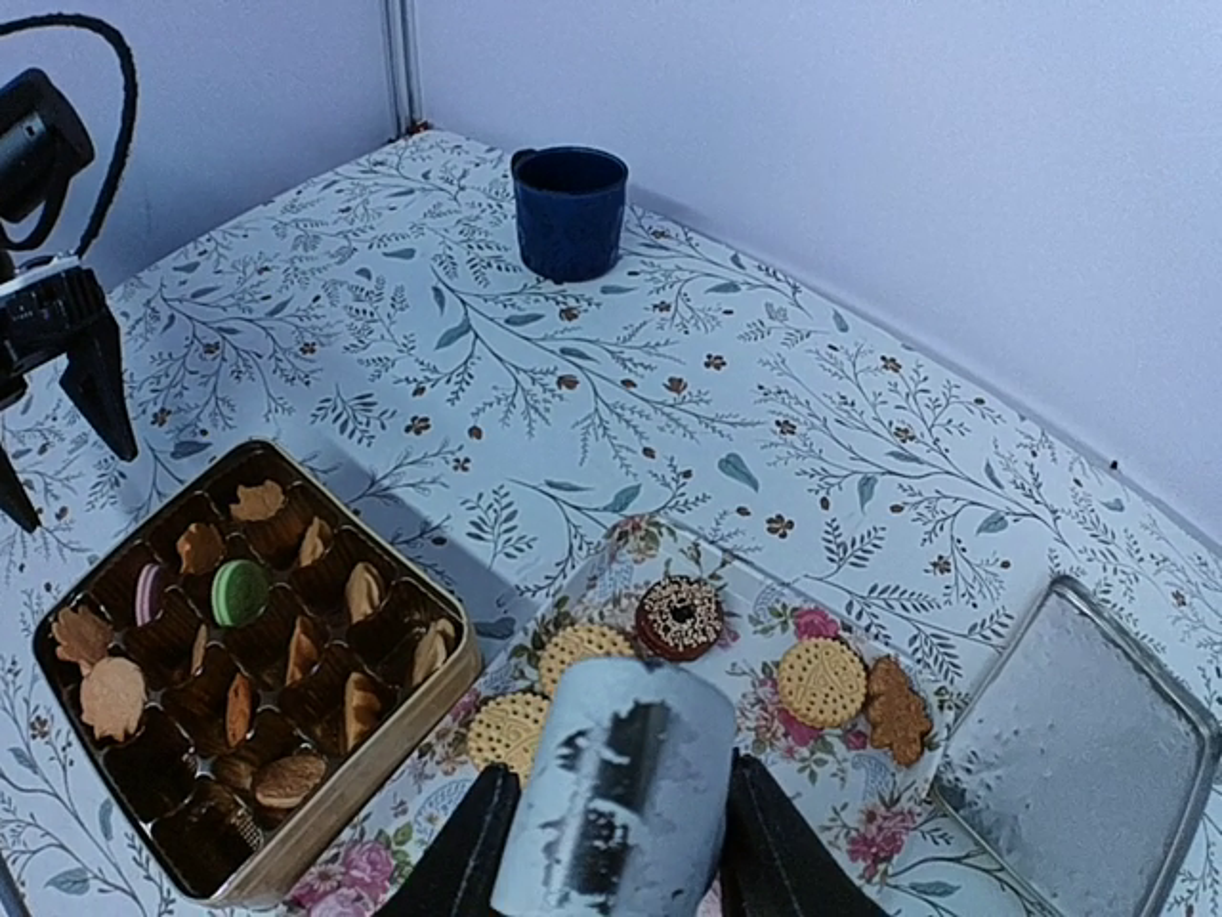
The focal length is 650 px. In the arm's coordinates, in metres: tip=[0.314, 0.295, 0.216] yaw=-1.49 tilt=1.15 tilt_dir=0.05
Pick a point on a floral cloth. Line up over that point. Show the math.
Floral cloth: pixel (499, 411)
Going straight down, the gripper lands at: (621, 787)
Gap right in the image ≈ -0.061 m
Gap up in the image ≈ 0.277 m
Image right, in the arm's axes = (cos(yaw), sin(yaw)) = (cos(-1.49), sin(-1.49)) = (0.081, -0.997)
Image up, in the arm's axes = (-sin(yaw), cos(yaw)) = (0.997, 0.081)
Move = gap right * image right + gap up * image up = -0.061 * (0.081, -0.997) + 0.277 * (0.997, 0.081) = (0.271, 0.083) m
Target = tip + move = (0.314, 0.295) + (0.271, 0.083) = (0.585, 0.378) m
Distance to move = sqrt(0.271^2 + 0.083^2) = 0.283 m
Lined up already (within 0.02 m)? 0.283 >= 0.02, so no
